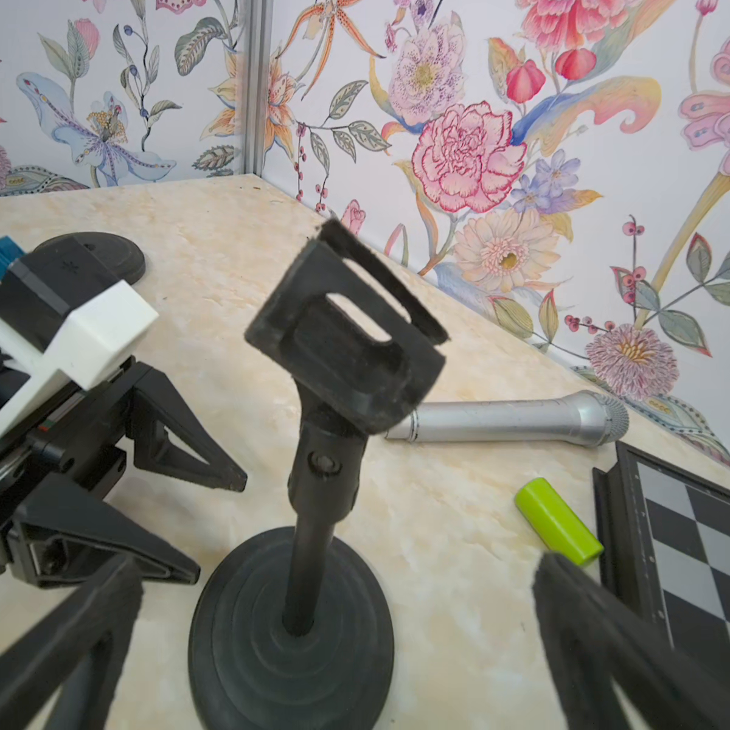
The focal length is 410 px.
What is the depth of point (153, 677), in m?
0.210
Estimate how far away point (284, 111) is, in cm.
74.8
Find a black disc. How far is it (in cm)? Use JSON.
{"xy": [267, 677], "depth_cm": 19.7}
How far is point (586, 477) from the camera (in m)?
0.373
